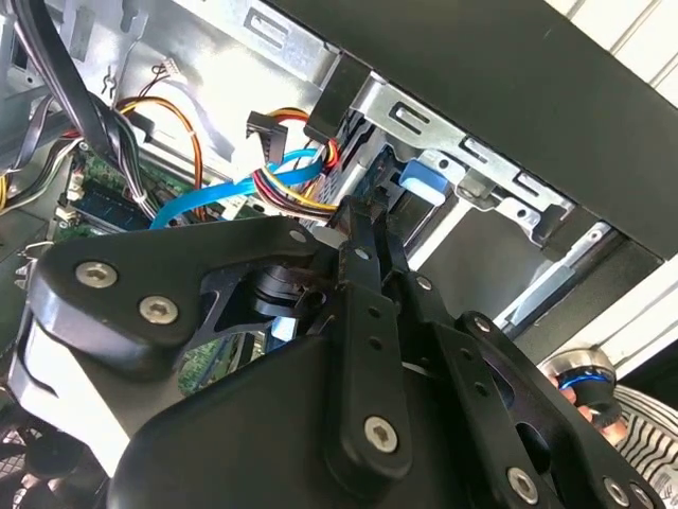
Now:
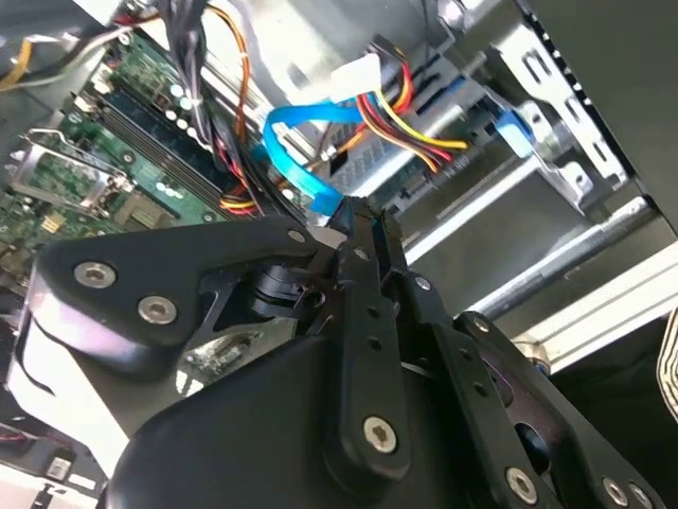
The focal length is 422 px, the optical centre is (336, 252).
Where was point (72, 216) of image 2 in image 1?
hidden
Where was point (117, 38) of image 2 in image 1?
[77, 147]
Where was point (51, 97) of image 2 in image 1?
[44, 208]
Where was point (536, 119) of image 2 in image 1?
[444, 164]
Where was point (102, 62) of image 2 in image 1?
[71, 171]
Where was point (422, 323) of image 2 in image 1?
on the gripper
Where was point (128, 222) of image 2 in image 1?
hidden
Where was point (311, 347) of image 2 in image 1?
on the gripper
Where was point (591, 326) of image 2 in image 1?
[655, 319]
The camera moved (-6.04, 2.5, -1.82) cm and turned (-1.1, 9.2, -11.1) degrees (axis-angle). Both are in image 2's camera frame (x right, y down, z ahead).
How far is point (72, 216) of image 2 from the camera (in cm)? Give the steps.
In image 1: hidden, so can't triangulate
Estimated depth ~ 34.9 cm
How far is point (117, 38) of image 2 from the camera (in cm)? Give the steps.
In image 1: (77, 147)
Lens distortion: small
Corrected for the turn = (77, 147) rotated by (1.1, -9.2, 11.1) degrees = (2, 64)
Disparity in x = 2 - 117 = -115 px
Pixels from centre = 2 - 336 = -334 px
Depth = (focal length * move right - pixels from centre * move ahead) / disparity = (422 * (-6.04) - (-334) * (-1.82)) / (-115) = (-2548.88 - 607.88) / (-115) = -3156.76 / (-115) = 27.5 cm
